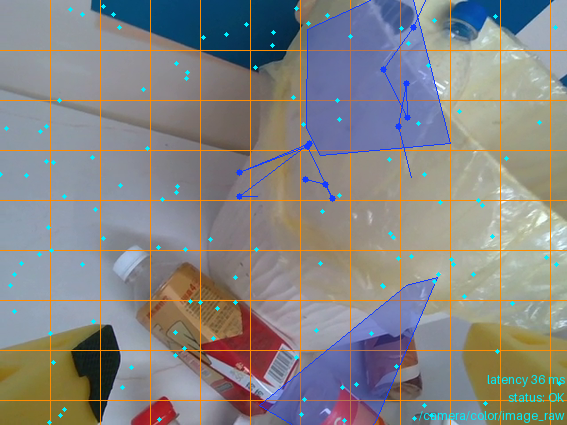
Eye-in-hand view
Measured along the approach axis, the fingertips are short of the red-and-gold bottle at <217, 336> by 14 cm.
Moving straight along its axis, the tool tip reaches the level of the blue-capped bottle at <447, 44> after 30 cm.
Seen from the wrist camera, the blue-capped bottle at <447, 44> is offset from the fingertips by 15 cm right.
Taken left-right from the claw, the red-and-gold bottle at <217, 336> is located 6 cm left.
